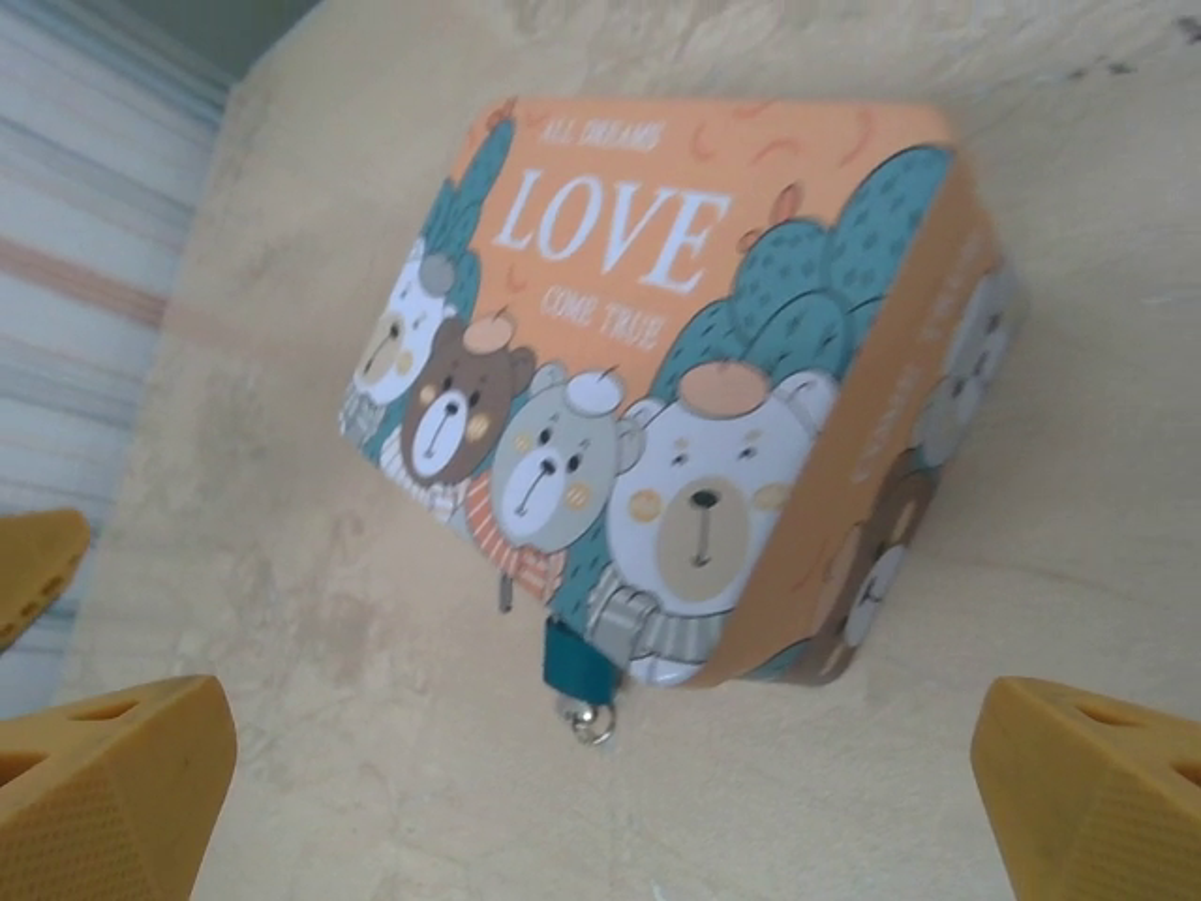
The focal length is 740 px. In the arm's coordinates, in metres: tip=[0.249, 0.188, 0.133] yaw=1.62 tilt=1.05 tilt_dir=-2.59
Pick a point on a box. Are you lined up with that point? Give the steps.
Box: pixel (685, 348)
Spot straight below the gripper: (922, 733)
Gap right in the picture ≈ -0.014 m
Gap up in the picture ≈ 0.079 m
Picture right, in the arm's axes = (cos(yaw), sin(yaw)) = (cos(1.62), sin(1.62)) = (-0.049, 0.999)
Picture up, in the arm's axes = (-sin(yaw), cos(yaw)) = (-0.999, -0.049)
Move = gap right × picture right + gap up × picture up = -0.014 × (-0.049, 0.999) + 0.079 × (-0.999, -0.049) = (-0.078, -0.018) m
Goal = tip + move = (0.249, 0.188) + (-0.078, -0.018) = (0.171, 0.170) m
Distance to move = √((-0.078)² + (-0.018)²) = 0.080 m
Lined up (within 0.02 m)? 0.080 ≥ 0.02, so no
